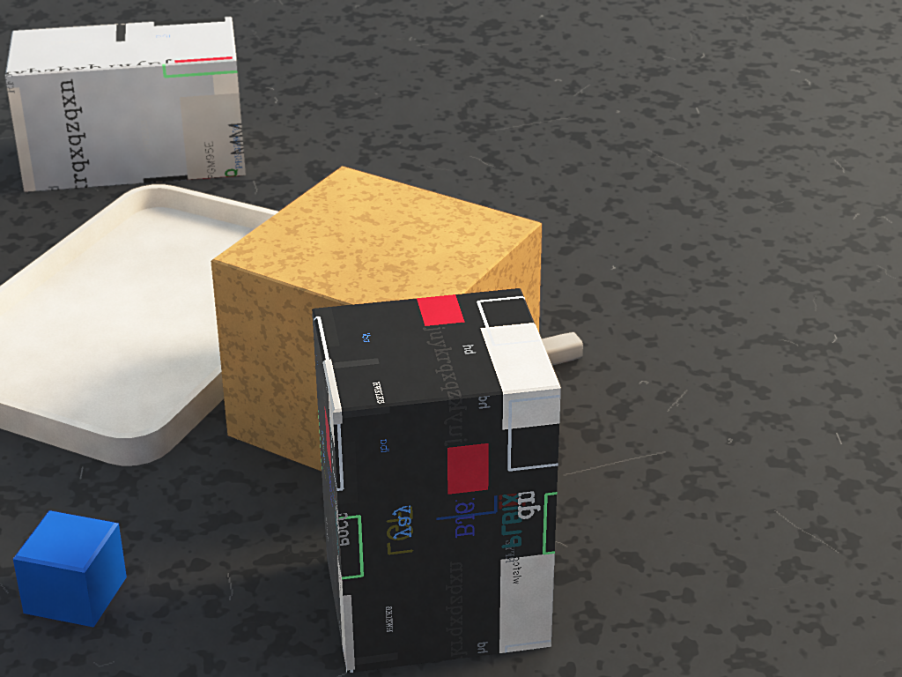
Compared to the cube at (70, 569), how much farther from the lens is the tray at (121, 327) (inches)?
7.3 inches.
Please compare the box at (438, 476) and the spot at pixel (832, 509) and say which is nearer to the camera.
The box at (438, 476).
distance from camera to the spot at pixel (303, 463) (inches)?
28.6 inches.
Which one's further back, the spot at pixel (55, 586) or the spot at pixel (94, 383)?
The spot at pixel (94, 383).
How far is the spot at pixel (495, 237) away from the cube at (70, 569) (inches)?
8.7 inches.
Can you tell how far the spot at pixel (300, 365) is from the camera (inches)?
27.4 inches.
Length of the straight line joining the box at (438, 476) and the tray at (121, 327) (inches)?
11.3 inches.
